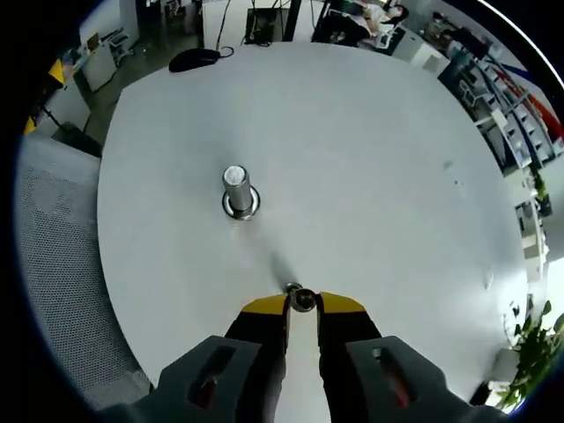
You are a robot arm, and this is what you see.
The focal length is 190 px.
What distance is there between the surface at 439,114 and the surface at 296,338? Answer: 59.7 cm
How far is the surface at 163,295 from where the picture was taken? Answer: 13.5 cm
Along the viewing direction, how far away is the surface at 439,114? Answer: 35.4 cm
